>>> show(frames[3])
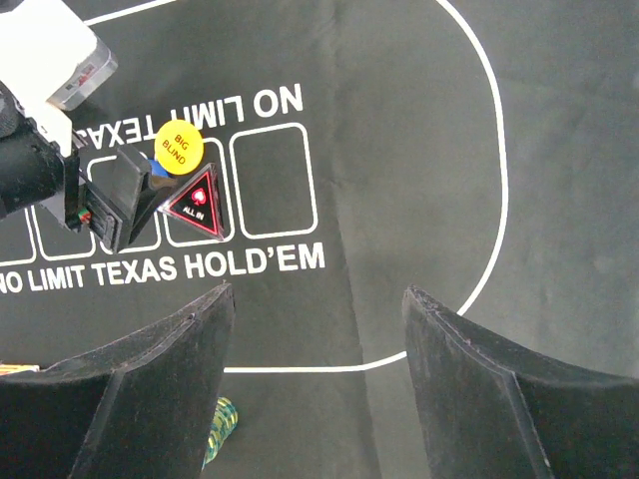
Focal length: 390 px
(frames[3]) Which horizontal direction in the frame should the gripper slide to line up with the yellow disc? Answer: left
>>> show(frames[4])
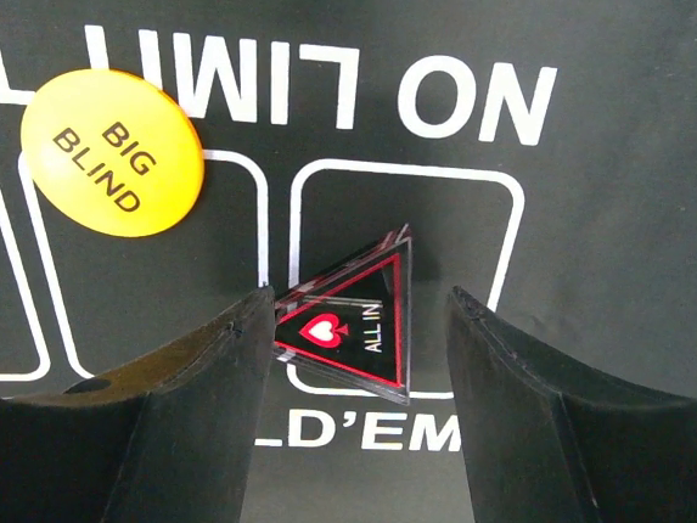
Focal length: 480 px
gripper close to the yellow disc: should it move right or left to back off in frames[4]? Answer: right
